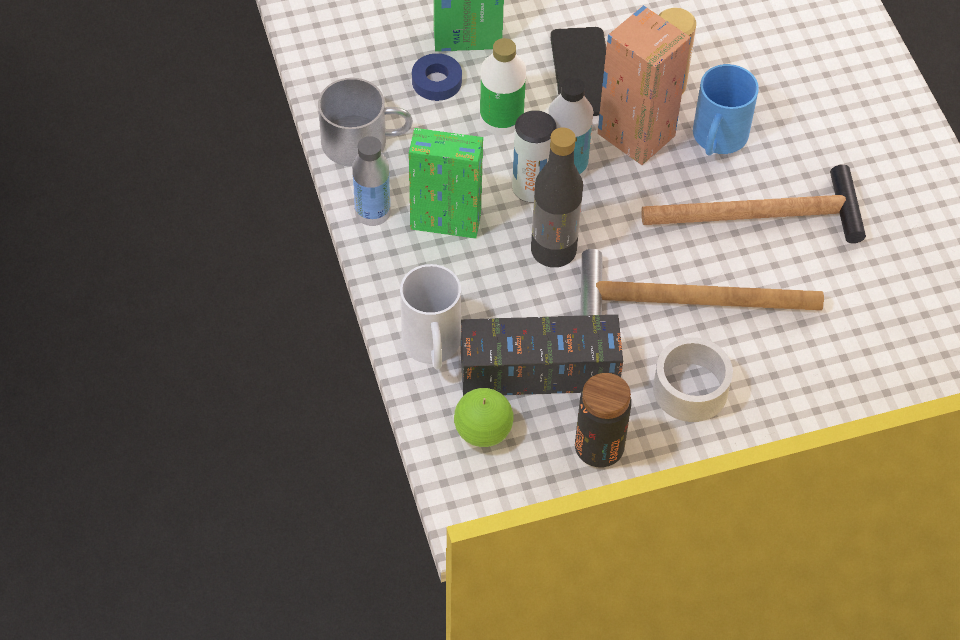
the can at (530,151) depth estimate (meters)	2.49
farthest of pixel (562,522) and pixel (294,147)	pixel (294,147)
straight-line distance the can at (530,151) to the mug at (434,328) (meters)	0.29
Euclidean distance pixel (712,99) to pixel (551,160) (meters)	0.37
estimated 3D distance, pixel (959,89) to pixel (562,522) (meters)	2.06
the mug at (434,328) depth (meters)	2.36
